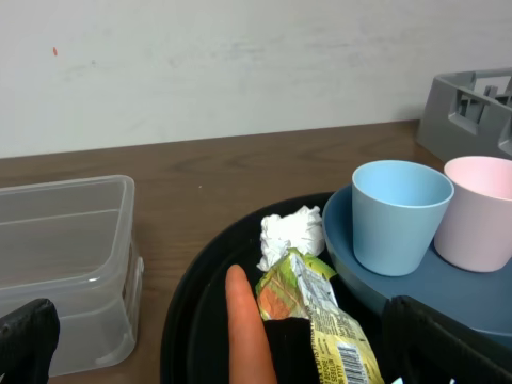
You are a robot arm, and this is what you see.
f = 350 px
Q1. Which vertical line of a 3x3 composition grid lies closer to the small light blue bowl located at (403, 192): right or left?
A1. right

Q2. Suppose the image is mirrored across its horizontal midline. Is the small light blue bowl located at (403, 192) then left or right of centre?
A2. right

